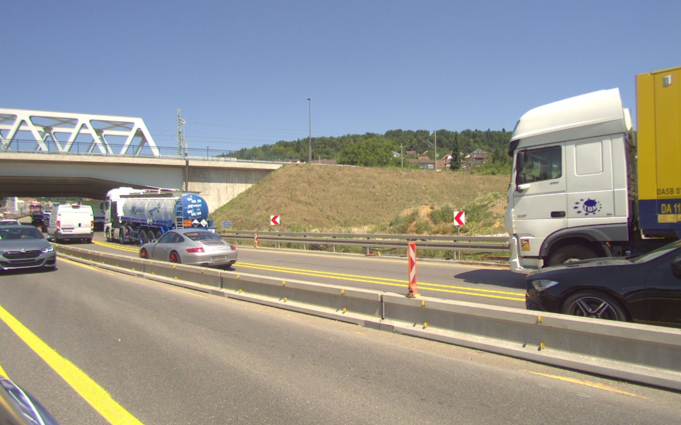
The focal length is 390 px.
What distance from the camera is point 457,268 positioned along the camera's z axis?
39.7ft

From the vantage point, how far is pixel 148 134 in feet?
189

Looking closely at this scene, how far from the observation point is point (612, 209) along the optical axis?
23.6ft

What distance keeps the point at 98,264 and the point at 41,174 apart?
1349 inches

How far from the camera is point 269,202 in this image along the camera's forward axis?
3662 cm

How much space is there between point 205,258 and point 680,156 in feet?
34.1

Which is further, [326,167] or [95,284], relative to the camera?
[326,167]

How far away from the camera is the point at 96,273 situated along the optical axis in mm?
11995

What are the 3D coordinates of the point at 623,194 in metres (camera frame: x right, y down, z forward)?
(5.17, -0.31, 7.07)

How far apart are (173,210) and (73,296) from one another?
40.0 ft

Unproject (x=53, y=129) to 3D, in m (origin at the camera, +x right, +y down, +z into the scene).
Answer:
(-44.81, -12.67, 60.41)

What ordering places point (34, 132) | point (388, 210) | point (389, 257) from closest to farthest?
1. point (389, 257)
2. point (388, 210)
3. point (34, 132)

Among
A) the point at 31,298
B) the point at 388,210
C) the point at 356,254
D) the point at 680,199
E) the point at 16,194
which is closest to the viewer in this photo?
the point at 680,199

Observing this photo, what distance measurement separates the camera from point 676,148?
260 inches

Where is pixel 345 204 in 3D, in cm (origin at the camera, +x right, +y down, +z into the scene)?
(51, -75, 3855)

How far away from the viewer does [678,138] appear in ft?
22.2

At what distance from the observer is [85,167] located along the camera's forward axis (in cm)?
4033

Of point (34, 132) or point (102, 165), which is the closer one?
point (102, 165)

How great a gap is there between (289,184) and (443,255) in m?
26.7

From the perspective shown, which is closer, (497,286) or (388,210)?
(497,286)

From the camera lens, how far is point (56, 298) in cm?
793

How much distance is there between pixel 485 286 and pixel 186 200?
15647 mm

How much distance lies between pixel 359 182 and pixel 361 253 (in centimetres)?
2662
